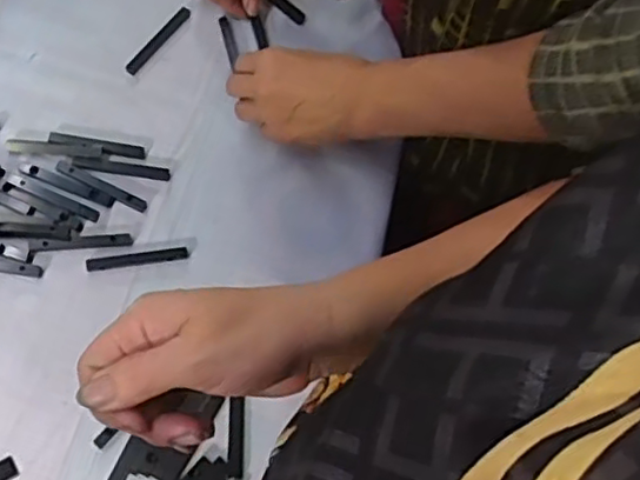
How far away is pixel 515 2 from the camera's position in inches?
15.98

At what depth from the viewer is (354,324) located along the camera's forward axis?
1.102 ft

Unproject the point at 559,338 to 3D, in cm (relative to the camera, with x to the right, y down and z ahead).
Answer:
(7.3, 3.0, 25.2)

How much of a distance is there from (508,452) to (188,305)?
0.146m

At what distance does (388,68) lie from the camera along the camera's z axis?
483mm

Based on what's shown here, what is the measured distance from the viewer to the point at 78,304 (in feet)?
1.688

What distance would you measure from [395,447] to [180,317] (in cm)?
10.9

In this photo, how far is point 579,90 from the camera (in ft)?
1.194

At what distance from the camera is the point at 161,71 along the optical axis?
581 mm

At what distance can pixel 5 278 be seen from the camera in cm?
50.4

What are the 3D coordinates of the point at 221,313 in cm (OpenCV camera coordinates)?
(-4.4, 3.2, 32.0)

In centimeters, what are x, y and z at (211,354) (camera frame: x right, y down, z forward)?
(-4.7, 4.9, 30.9)

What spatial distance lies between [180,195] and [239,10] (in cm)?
17.1

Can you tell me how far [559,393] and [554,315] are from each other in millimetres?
25

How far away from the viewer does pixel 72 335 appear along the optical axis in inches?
19.96

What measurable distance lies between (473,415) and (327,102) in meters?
0.295

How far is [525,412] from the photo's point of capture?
0.815 feet
